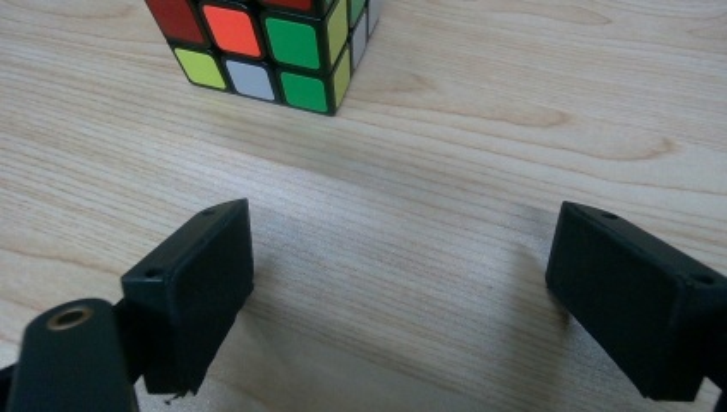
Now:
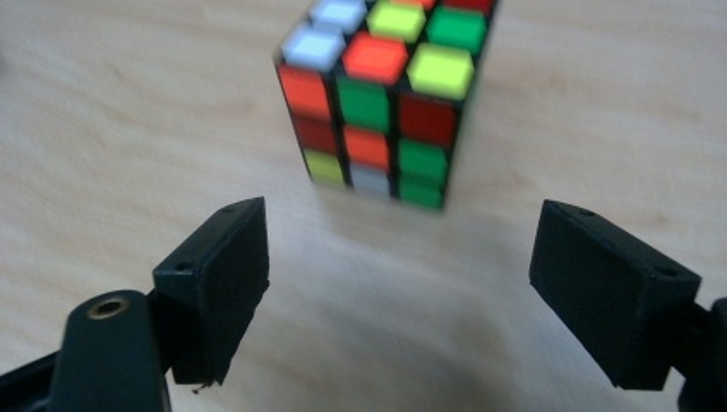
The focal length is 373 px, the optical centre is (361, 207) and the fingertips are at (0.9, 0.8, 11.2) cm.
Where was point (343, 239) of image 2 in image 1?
[235, 153]
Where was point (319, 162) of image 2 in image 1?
[194, 61]
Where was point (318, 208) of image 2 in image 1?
[200, 120]
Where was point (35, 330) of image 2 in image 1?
out of view
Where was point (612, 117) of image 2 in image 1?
[524, 20]
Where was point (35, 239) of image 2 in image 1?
out of view
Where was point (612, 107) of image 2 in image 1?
[524, 10]
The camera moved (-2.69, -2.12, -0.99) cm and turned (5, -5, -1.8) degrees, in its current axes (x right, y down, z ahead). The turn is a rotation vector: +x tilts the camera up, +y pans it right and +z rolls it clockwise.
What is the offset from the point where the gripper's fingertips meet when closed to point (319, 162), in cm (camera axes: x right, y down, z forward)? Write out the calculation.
Match in image 1: (194, 61)
Lens distortion: small
With the camera's turn undone = (194, 61) rotated by (-5, 5, 1.8) degrees = (240, 97)
Shift in x = 240 - 319 = -79 px
Pixels from centre = 240 - 361 = -121 px
Depth = (focal length · move right - pixels from centre · move ahead) / shift = (373 · (-2.69) - (-121) · (-0.99)) / (-79) = (-1003.37 - 119.79) / (-79) = -1123.16 / (-79) = 14.2 cm
Right of the camera = (x - centre x) · depth / focal length = (319 - 361) · 14.2 / 373 = -1.6 cm
Down from the camera = (y - centre y) · depth / focal length = (162 - 207) · 14.2 / 373 = -1.7 cm
Offset = (right, down, depth) - fingertips = (-1.6, -1.7, 14.2) - (0.9, 0.8, 11.2) = (-2.5, -2.5, 3.0) cm
Between the fingers? no
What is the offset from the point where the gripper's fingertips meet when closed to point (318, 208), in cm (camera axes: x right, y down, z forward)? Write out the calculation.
Match in image 1: (200, 120)
Lens distortion: small
With the camera's turn undone = (200, 120) rotated by (-5, 5, 1.8) degrees = (242, 152)
Shift in x = 242 - 318 = -76 px
Pixels from centre = 242 - 361 = -119 px
Depth = (focal length · move right - pixels from centre · move ahead) / shift = (373 · (-2.69) - (-119) · (-0.99)) / (-76) = (-1003.37 - 117.81) / (-76) = -1121.18 / (-76) = 14.8 cm
Right of the camera = (x - centre x) · depth / focal length = (318 - 361) · 14.8 / 373 = -1.7 cm
Down from the camera = (y - centre y) · depth / focal length = (208 - 207) · 14.8 / 373 = 0.0 cm
Offset = (right, down, depth) - fingertips = (-1.7, 0.0, 14.8) - (0.9, 0.8, 11.2) = (-2.6, -0.8, 3.6) cm
Between the fingers? no
